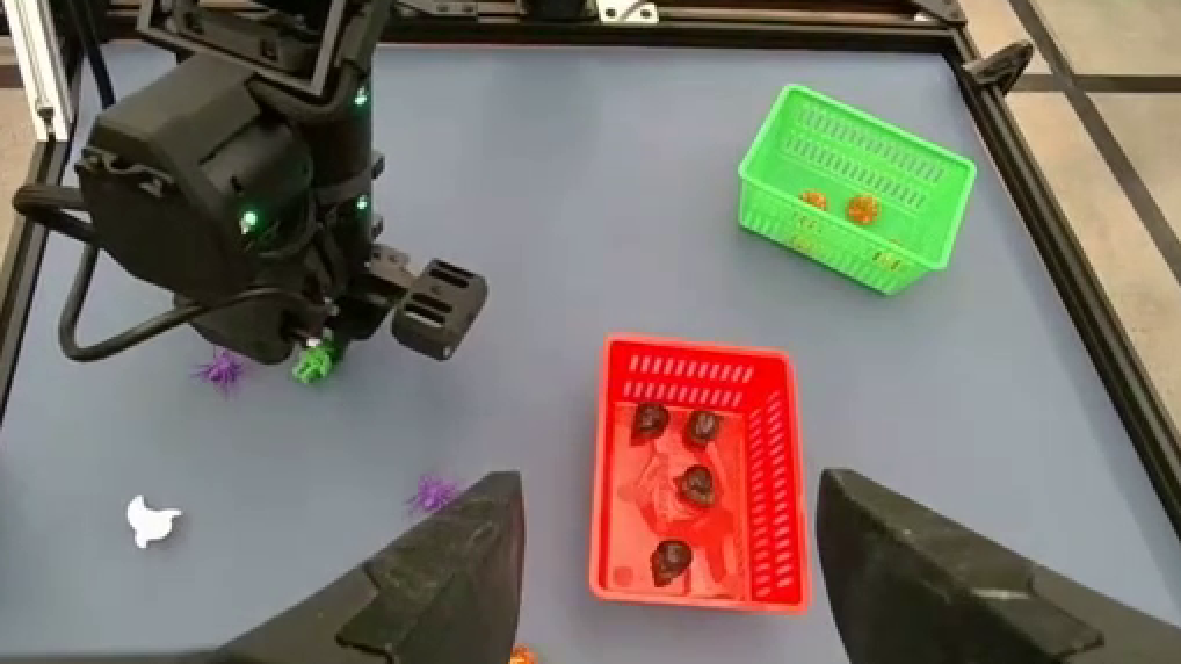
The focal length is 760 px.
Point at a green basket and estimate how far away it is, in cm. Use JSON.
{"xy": [855, 184], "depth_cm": 59.1}
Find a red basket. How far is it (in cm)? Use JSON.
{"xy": [701, 467], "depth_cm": 45.8}
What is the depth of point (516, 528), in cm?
9.4
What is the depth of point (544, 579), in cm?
42.9
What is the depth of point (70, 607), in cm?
39.1
